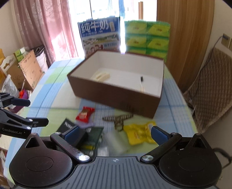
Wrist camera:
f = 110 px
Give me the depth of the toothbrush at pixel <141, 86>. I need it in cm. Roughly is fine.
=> Roughly 48 cm
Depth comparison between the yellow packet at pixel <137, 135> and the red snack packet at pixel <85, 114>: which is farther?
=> The red snack packet
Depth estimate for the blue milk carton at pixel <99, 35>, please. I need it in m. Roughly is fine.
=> Roughly 0.52 m
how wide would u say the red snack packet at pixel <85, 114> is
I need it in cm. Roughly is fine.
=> Roughly 4 cm
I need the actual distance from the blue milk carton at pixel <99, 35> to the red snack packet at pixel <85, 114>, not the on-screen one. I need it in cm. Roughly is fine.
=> Roughly 43 cm
